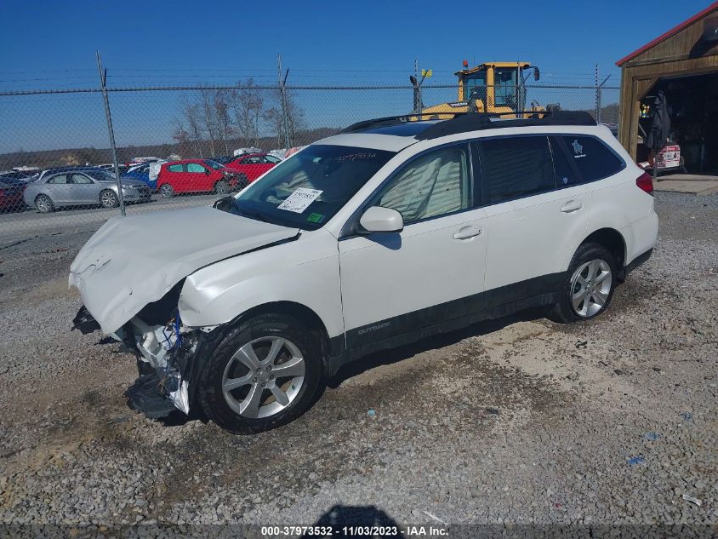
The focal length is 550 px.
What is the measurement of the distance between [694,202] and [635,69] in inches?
174

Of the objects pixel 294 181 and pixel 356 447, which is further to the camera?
pixel 294 181

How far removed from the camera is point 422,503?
278cm

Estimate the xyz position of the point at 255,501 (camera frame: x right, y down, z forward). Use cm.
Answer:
(-54, 121, 285)

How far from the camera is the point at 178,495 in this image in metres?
2.90

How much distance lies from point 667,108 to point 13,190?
71.7 ft

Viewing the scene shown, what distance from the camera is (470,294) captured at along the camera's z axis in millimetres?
4098

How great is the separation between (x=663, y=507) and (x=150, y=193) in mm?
19149

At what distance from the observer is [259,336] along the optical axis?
324 cm

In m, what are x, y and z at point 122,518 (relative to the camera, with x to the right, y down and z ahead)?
(-1.19, 1.25, 2.75)

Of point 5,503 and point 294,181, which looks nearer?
point 5,503

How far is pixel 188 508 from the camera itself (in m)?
2.80

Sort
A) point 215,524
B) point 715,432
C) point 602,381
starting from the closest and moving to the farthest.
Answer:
point 215,524 → point 715,432 → point 602,381

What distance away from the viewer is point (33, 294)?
21.7ft

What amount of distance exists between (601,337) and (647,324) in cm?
55

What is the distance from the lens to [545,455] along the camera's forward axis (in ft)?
10.2

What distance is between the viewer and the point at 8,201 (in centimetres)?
2035

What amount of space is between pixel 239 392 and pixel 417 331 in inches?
51.8

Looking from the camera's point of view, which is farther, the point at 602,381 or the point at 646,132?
the point at 646,132

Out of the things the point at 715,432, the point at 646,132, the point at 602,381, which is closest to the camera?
the point at 715,432

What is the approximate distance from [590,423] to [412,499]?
133 centimetres

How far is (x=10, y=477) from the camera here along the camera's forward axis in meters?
3.09

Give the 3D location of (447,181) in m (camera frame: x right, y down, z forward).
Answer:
(0.65, -0.64, 4.01)
